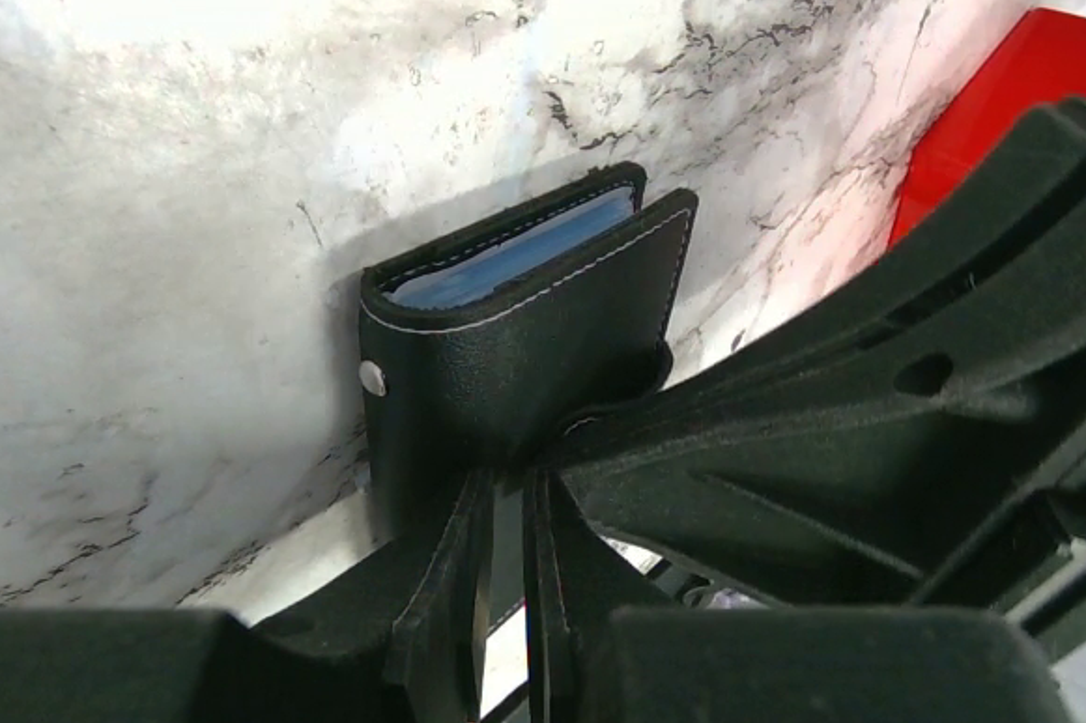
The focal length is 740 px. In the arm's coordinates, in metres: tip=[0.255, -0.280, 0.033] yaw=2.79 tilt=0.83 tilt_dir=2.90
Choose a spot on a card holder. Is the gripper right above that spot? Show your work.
Card holder: pixel (524, 320)
Where the gripper would land: (504, 484)
Gap right in the picture ≈ 0.005 m
Gap up in the picture ≈ 0.041 m
Picture right, in the arm's axes = (cos(yaw), sin(yaw)) = (cos(2.79), sin(2.79)) = (-0.939, 0.344)
Picture up, in the arm's axes = (-sin(yaw), cos(yaw)) = (-0.344, -0.939)
Move = gap right × picture right + gap up × picture up = 0.005 × (-0.939, 0.344) + 0.041 × (-0.344, -0.939) = (-0.019, -0.037) m
Goal = tip + move = (0.255, -0.280) + (-0.019, -0.037) = (0.236, -0.317) m
Distance to move = √((-0.019)² + (-0.037)²) = 0.042 m
Lined up (within 0.02 m)? 0.042 ≥ 0.02, so no
